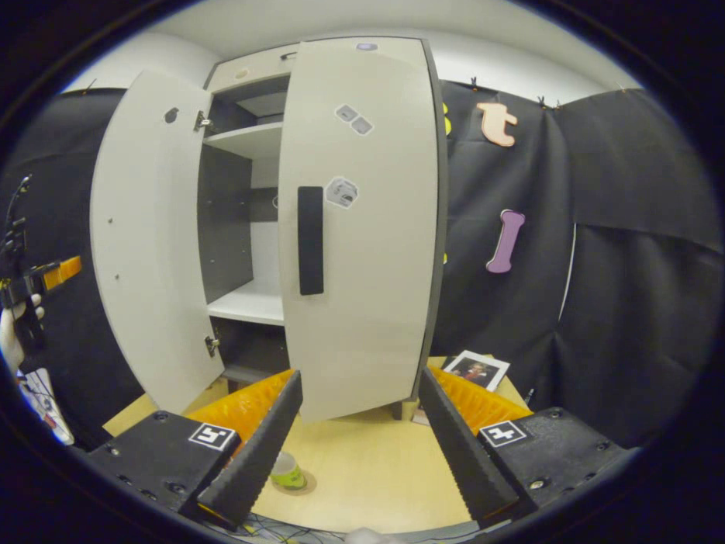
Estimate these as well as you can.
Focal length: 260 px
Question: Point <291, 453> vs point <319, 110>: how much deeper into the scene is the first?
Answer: 5.2 inches

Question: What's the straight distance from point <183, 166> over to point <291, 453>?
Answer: 29.2 inches

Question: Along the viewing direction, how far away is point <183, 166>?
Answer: 13.8 inches

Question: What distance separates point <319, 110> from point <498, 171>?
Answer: 34.5 inches

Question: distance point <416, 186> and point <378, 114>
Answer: 5.8 inches

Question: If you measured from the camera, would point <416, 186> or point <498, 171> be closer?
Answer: point <416, 186>

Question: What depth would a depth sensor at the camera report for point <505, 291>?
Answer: 37.8 inches

